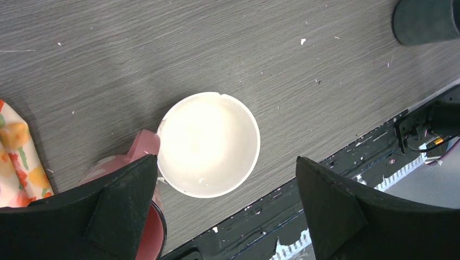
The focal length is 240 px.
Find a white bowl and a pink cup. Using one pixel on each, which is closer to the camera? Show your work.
White bowl: at (208, 132), depth ≈ 30.4 cm
Pink cup: at (146, 144), depth ≈ 19.1 cm
Comparison: 19.1 < 30.4
Answer: pink cup
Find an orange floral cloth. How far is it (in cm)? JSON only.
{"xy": [24, 183], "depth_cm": 23.3}
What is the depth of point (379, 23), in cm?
39.0
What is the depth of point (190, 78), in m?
0.296
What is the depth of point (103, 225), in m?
0.086
